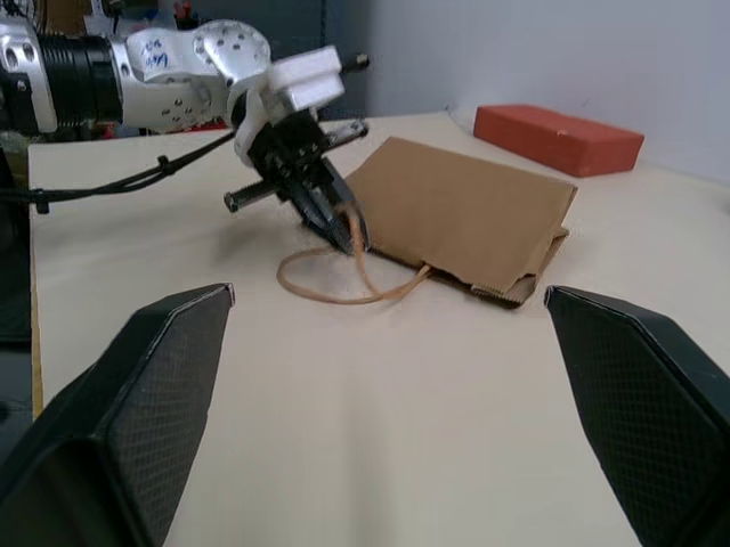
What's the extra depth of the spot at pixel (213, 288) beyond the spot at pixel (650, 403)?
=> 3.2 centimeters
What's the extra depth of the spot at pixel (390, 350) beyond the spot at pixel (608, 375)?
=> 19.0 centimeters
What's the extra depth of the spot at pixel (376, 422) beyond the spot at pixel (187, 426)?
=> 14.6 centimeters
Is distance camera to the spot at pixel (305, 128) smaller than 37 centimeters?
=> yep
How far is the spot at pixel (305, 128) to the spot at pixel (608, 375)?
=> 24.7 centimeters
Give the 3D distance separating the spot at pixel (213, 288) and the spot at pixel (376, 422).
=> 14.7 centimeters
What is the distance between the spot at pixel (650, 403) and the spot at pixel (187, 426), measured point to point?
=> 7.3 centimeters
